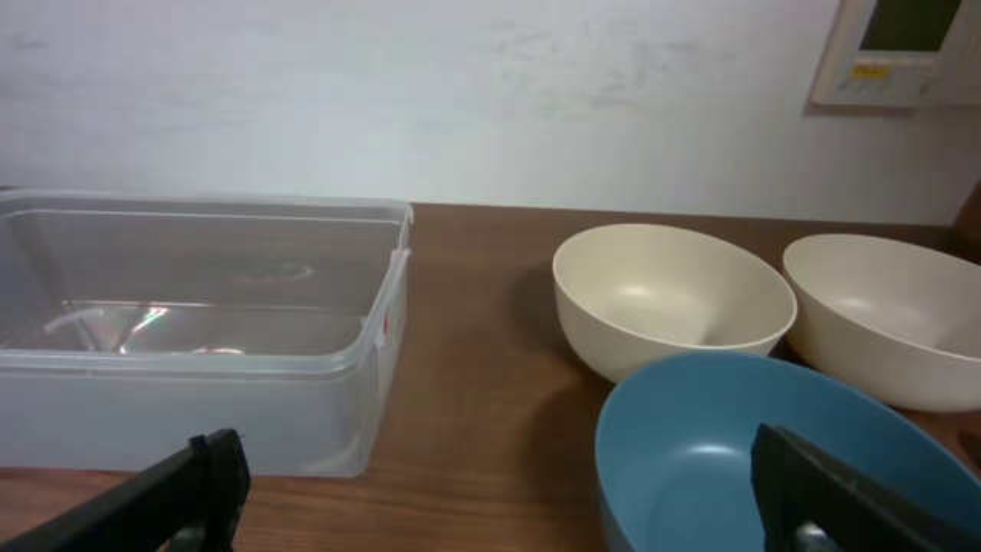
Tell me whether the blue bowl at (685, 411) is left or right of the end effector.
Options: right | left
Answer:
right
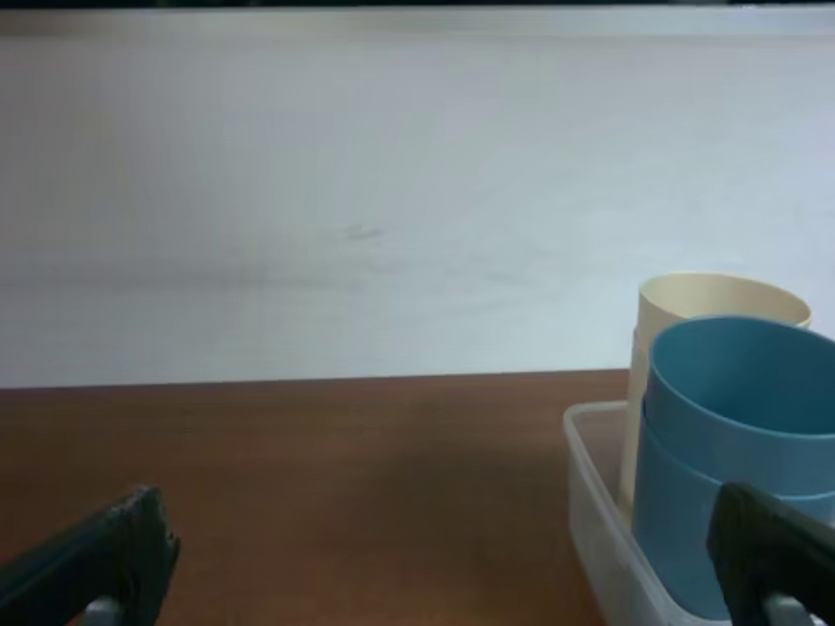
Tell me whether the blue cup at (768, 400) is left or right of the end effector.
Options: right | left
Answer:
right
